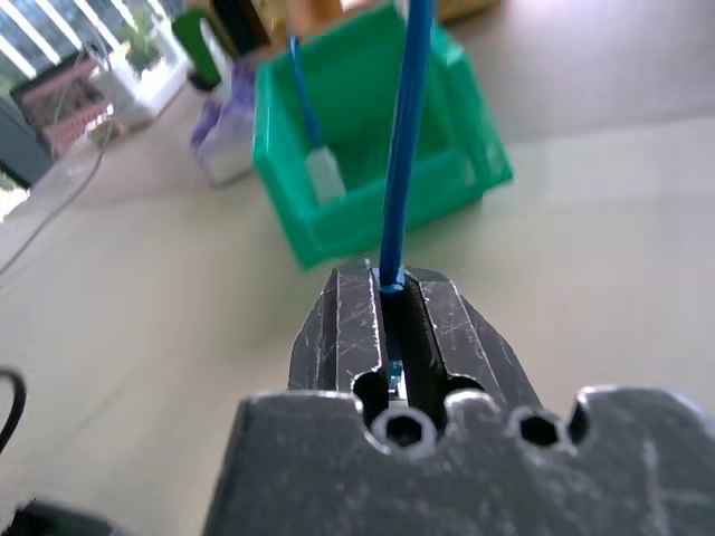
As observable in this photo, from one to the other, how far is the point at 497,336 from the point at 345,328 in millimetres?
24

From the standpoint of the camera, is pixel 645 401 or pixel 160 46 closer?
pixel 645 401

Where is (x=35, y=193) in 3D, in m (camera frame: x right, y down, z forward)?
(-0.456, -0.109, 0.648)

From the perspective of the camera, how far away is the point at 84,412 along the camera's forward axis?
0.904 ft

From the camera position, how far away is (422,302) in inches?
3.05

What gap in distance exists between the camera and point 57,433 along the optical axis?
10.73 inches

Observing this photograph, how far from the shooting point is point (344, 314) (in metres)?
0.07

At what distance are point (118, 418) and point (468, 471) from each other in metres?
0.27

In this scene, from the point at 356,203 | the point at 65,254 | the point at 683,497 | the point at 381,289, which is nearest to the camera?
the point at 683,497

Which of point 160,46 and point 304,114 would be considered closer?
point 304,114

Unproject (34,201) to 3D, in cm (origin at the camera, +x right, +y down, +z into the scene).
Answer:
(-44.2, -9.4, 62.5)

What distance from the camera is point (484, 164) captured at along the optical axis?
0.22m

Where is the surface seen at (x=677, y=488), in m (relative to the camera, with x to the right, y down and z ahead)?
(0.032, 0.021, 0.042)

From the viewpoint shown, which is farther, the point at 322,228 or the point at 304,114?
the point at 304,114

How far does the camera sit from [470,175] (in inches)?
8.66

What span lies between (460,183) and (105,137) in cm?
64.6

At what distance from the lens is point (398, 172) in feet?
0.25

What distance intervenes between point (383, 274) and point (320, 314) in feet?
0.06

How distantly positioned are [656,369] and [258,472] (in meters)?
0.16

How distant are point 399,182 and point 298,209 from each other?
163mm

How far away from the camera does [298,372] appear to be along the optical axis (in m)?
0.07

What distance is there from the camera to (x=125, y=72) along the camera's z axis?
594mm

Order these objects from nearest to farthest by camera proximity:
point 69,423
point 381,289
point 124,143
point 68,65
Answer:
point 381,289 → point 69,423 → point 124,143 → point 68,65
